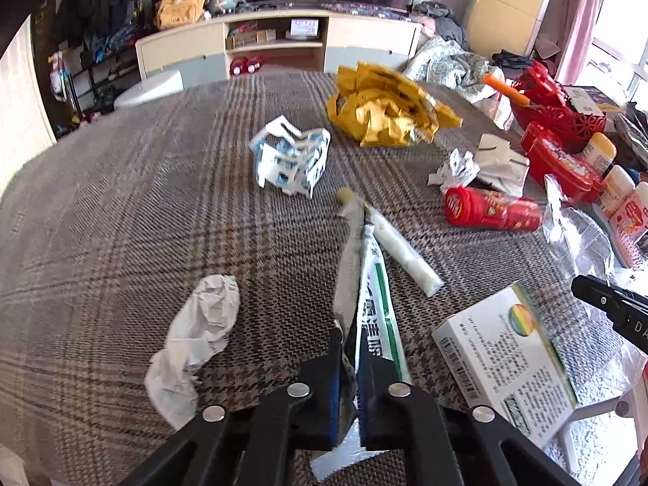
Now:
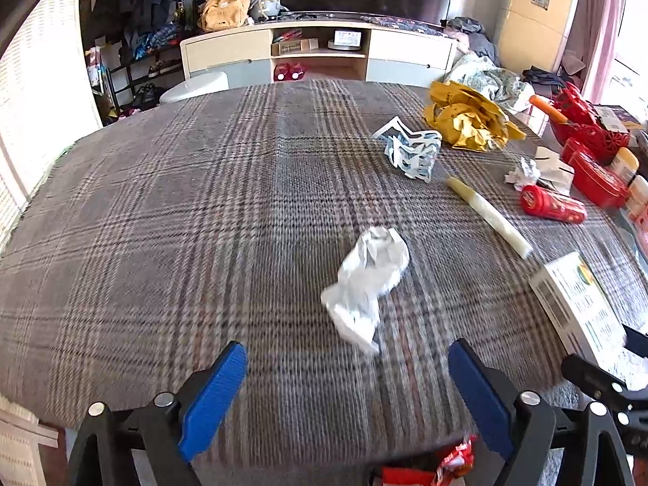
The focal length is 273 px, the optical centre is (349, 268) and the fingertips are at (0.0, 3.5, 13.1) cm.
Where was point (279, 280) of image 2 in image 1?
[120, 342]
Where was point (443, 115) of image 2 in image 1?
[347, 107]
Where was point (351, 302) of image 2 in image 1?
[169, 373]
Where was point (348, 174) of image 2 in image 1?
[217, 198]
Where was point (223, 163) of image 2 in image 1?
[111, 196]
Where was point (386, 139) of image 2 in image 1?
[259, 149]
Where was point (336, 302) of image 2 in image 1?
[156, 372]
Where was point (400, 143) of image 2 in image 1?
[277, 151]
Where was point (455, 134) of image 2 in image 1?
[359, 129]
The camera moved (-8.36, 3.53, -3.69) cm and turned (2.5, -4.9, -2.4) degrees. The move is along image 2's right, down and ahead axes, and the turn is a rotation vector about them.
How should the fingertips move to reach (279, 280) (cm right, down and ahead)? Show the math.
Match in image 1: (120, 342)
Lens distortion: too large to triangulate
Estimated depth ≈ 16.8 cm
Right of the camera = (x - centre x) × depth / focal length = (279 - 349) × 16.8 / 273 = -4.3 cm
Down from the camera = (y - centre y) × depth / focal length = (280 - 268) × 16.8 / 273 = 0.7 cm
From the fingertips = (right, down, depth) - fingertips = (-4.3, 0.7, 16.8) - (0.0, 3.5, 13.1) = (-4.3, -2.8, 3.7) cm
Would closing now pinch that exact spot? no
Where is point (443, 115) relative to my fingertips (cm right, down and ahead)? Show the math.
Match in image 1: (347, 107)
Lens distortion: too large to triangulate
Estimated depth ≈ 26.0 cm
Right of the camera ≈ 10.6 cm
Down from the camera ≈ -17.3 cm
From the fingertips = (right, down, depth) - fingertips = (10.6, -17.3, 26.0) - (0.0, 3.5, 13.1) = (10.6, -20.8, 12.9) cm
Would closing now pinch that exact spot? no
